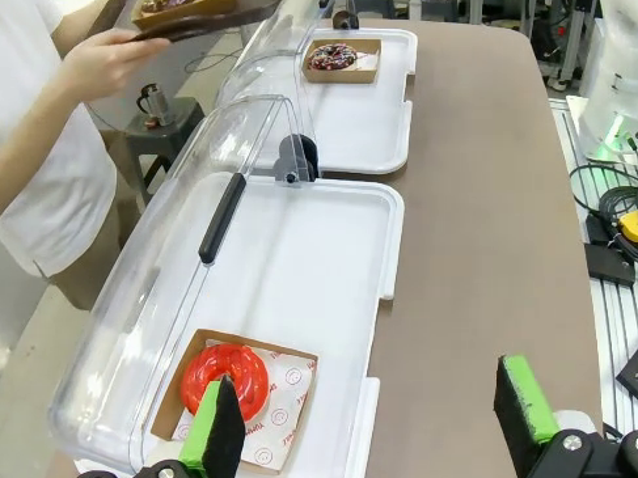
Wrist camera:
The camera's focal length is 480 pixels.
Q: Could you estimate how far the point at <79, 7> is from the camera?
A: The point at <79, 7> sits about 1510 mm away.
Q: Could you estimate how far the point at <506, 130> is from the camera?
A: The point at <506, 130> sits about 732 mm away.
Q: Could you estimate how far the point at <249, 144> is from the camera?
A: The point at <249, 144> sits about 476 mm away.
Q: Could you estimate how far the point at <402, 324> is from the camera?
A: The point at <402, 324> sits about 529 mm away.
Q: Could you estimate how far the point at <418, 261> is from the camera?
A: The point at <418, 261> sits about 581 mm away.
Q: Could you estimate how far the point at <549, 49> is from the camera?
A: The point at <549, 49> sits about 2362 mm away.
